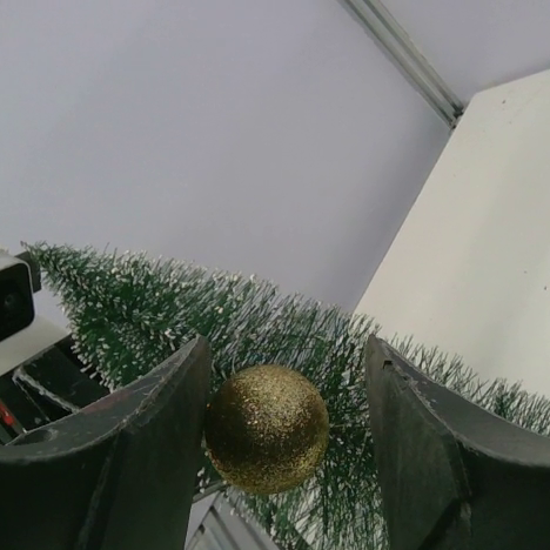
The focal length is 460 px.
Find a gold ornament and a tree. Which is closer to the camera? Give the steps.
Gold ornament: pixel (268, 420), depth ~ 13.5 cm
Tree: pixel (134, 306), depth ~ 18.1 cm
Comparison: 13.5 < 18.1
Closer: gold ornament
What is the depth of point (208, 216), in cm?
64.7
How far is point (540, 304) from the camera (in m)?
0.457
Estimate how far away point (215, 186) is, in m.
0.648
